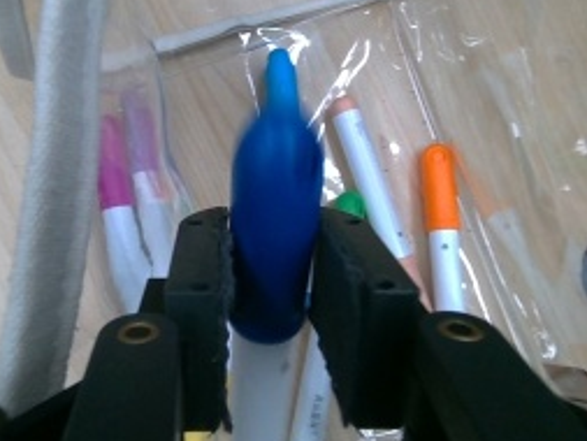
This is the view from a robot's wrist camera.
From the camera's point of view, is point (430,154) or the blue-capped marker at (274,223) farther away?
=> Point (430,154).
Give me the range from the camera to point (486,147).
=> 30.0 centimeters.
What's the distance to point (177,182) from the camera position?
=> 25.0 centimeters.
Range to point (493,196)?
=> 29.6 centimeters.
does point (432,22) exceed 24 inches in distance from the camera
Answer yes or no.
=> No.
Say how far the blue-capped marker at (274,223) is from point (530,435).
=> 5.4 centimeters.
